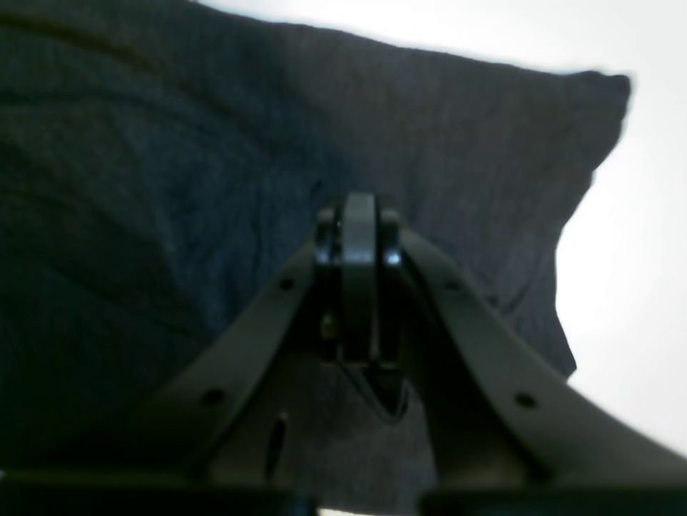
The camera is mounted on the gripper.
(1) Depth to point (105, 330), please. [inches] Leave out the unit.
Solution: 6.5
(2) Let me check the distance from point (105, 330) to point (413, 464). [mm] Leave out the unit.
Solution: 146
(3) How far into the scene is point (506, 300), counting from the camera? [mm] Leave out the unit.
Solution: 177
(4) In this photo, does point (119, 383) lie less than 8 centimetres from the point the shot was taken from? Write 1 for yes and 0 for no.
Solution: 0
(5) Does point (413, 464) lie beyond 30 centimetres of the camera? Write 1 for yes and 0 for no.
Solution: 0
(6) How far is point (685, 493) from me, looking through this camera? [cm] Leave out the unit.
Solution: 3.8
